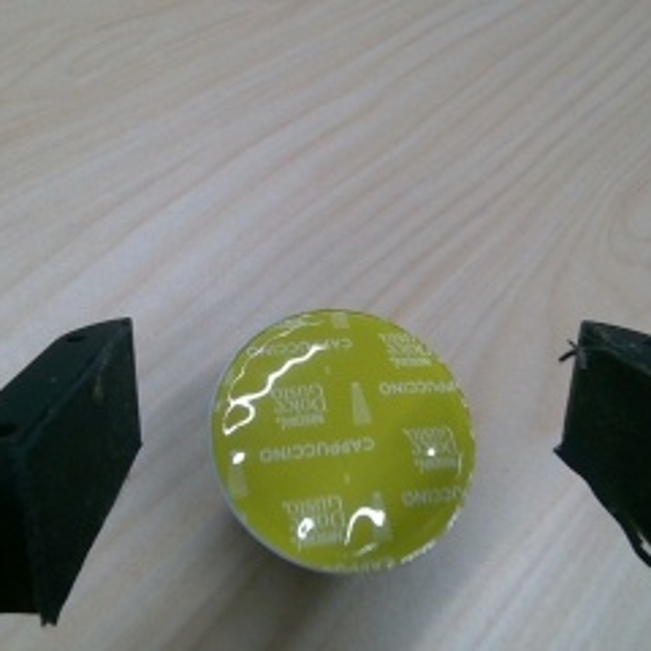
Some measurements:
Prompt: How wide is the round yellow-green foil-topped coffee capsule @ (343, 429), so I know how far to open the claw? Tell me briefly.
Response: The round yellow-green foil-topped coffee capsule @ (343, 429) is roughly 0.052 m across.

Prompt: Estimate depth: the round yellow-green foil-topped coffee capsule @ (343, 429). Tell me briefly.
Response: The round yellow-green foil-topped coffee capsule @ (343, 429) is at a depth of 0.114 m.

